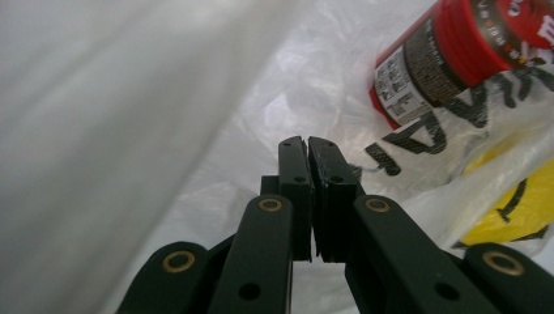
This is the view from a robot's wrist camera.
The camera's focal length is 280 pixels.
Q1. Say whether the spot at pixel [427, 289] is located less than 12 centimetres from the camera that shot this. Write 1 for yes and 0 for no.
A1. 1

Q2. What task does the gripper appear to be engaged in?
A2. The gripper appears to be reaching into or towards a plastic bag, possibly to handle the items there.

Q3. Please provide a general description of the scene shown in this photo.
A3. A black two-fingered gripper, with its fingers close together, points into what appears to be a translucent white plastic bag with black lettering. A red cylindrical container with a dark label and a barcode lies at the upper right. A yellow item with black markings is partly visible at the right edge.

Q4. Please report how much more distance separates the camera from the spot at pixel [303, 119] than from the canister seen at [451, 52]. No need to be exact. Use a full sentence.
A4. The range offset of the spot at pixel [303, 119] beyond the canister seen at [451, 52] is 4 centimetres.

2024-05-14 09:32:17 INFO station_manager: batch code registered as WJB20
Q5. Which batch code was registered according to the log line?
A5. WJB20

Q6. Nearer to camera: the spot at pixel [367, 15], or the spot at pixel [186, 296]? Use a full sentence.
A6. The spot at pixel [367, 15] and the spot at pixel [186, 296] differ in depth, and the closer of them is the spot at pixel [186, 296].

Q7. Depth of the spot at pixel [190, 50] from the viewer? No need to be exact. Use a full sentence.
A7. Seen from the camera, the spot at pixel [190, 50] lies at a depth of 17 centimetres.

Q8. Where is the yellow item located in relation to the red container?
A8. The yellow item is below the red container in the view, on the right side.

